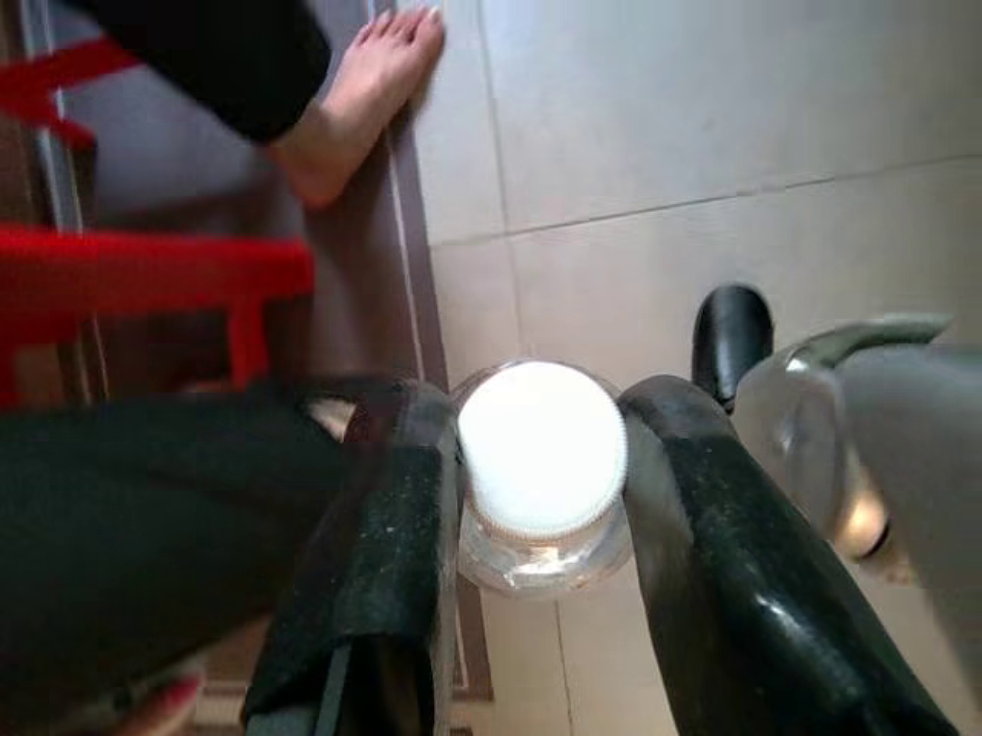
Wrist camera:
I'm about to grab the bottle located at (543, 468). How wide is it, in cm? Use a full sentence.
The bottle located at (543, 468) is approximately 2.3 centimeters in width.
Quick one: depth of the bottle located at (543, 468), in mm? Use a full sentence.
Looking through the camera, the bottle located at (543, 468) is about 90 millimeters away.
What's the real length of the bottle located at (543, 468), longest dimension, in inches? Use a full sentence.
At its longest, the bottle located at (543, 468) measures roughly 1.5 inches.
